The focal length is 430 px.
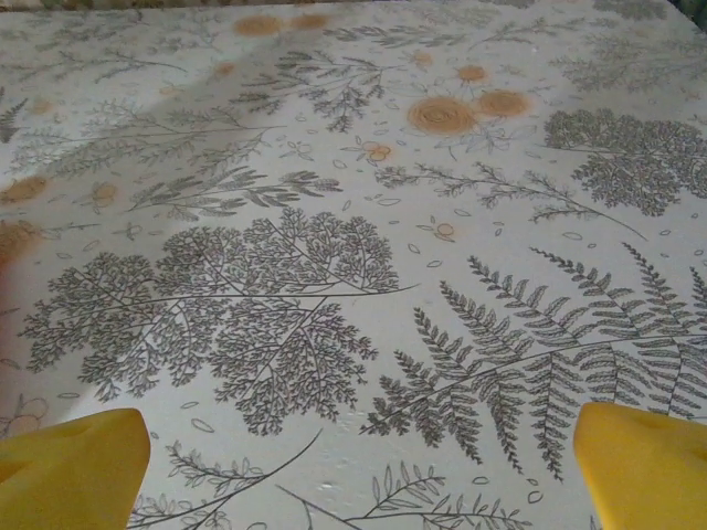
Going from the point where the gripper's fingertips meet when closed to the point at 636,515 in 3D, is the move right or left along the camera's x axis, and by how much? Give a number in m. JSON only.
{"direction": "right", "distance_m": 0.049}

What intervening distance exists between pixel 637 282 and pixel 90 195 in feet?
0.875

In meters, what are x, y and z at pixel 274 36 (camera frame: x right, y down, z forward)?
(-0.063, -0.175, 0.329)

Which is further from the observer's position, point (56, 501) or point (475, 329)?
point (475, 329)

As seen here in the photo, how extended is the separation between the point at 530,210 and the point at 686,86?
0.560 ft

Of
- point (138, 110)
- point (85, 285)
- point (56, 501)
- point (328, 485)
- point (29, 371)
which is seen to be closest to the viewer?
point (56, 501)

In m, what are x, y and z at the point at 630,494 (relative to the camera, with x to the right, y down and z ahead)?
(0.050, 0.042, 0.077)

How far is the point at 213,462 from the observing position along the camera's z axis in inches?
5.61

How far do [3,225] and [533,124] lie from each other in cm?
29.0

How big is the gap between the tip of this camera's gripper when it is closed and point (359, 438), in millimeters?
58

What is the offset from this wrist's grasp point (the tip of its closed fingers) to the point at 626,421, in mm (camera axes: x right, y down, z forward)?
(49, -7, -15)

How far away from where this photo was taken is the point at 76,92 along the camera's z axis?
285mm

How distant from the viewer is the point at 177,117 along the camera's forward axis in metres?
0.264

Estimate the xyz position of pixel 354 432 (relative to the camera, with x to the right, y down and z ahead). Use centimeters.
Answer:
(-0.1, 5.8, 14.8)

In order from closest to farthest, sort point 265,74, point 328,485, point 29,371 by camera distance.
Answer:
1. point 328,485
2. point 29,371
3. point 265,74

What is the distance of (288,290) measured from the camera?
18.4 centimetres

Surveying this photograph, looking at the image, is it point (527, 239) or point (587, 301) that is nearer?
point (587, 301)

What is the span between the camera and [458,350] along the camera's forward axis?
166 millimetres

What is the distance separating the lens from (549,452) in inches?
5.63

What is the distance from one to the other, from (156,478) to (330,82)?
24.7 cm

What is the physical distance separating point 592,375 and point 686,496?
102 millimetres

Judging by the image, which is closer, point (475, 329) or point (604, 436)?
point (604, 436)

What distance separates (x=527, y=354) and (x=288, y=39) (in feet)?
0.942

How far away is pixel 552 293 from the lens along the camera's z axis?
182 millimetres

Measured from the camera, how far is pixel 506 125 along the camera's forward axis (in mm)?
255

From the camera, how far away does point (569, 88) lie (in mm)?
278

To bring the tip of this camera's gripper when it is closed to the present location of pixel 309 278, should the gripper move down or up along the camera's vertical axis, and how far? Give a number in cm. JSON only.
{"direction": "up", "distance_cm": 2.9}
